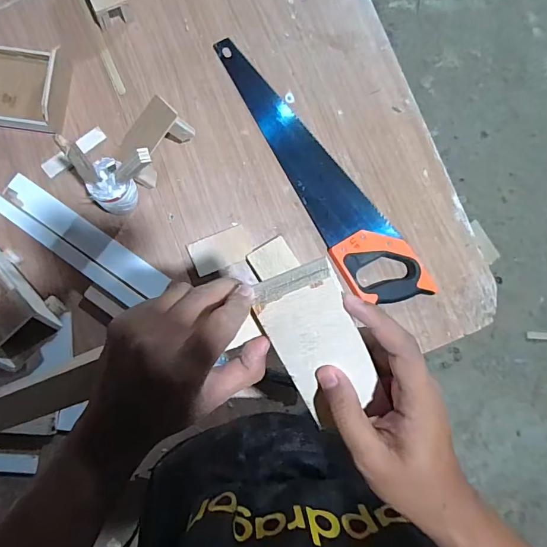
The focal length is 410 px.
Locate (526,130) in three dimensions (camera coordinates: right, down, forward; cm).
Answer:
(90.6, -53.3, 161.2)

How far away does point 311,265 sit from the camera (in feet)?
0.93

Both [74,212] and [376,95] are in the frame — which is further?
[376,95]

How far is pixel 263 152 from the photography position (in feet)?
2.19

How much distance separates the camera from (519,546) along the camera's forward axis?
0.31 m

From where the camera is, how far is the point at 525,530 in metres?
1.52

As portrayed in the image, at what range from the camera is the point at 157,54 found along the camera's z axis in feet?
2.12

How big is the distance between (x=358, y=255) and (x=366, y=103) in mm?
262

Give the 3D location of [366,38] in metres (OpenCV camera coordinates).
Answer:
(0.154, -0.406, 0.710)

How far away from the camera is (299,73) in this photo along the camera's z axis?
68.7 cm

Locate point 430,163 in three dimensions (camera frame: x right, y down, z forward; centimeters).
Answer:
(25.5, -18.8, 71.6)

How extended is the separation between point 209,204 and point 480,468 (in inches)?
54.32

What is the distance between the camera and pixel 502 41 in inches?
62.60

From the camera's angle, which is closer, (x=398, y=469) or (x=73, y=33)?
(x=398, y=469)

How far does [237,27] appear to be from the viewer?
0.68m

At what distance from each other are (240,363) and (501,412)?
1.53 meters

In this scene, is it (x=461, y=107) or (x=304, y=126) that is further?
(x=461, y=107)

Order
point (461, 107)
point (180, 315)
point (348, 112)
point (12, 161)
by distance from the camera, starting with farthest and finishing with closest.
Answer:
point (461, 107) → point (348, 112) → point (12, 161) → point (180, 315)

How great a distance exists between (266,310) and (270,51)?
572 millimetres

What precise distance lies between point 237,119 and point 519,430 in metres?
1.47

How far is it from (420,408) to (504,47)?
177.9 centimetres

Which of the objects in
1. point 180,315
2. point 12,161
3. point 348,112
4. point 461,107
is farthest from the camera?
point 461,107

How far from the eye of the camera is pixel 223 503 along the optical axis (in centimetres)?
33.2
